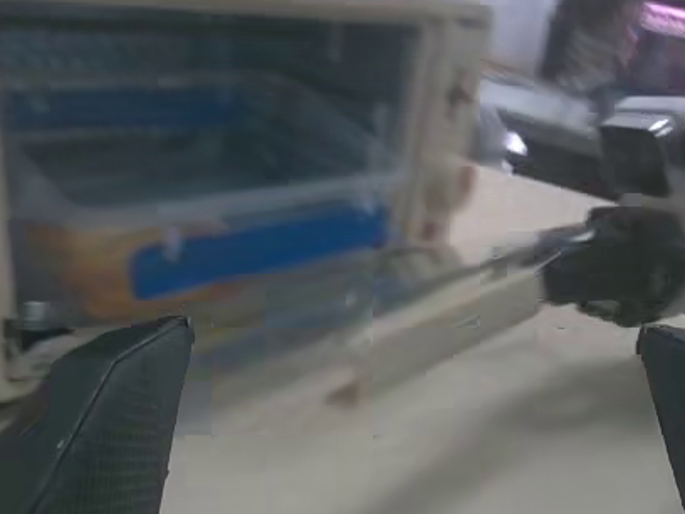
<question>How far back from the lens is the spot at (x=36, y=486)? Give it in centimeters.</question>
<answer>6.0</answer>
<question>Looking at this photo, what's the depth of the spot at (x=14, y=336)? Give it in centimeters.</question>
<answer>26.9</answer>
<question>depth from camera for the spot at (x=73, y=314)
Give it in centimeters.</question>
<answer>27.9</answer>
<question>The spot at (x=130, y=425) — depth? Give it in centimeters.</question>
<answer>7.7</answer>
